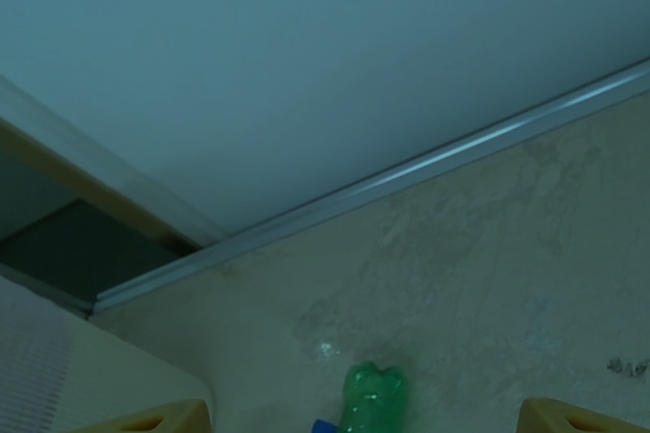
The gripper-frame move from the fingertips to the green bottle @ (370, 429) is 0.5 centimeters right, 27.8 centimeters down and 25.5 centimeters forward.
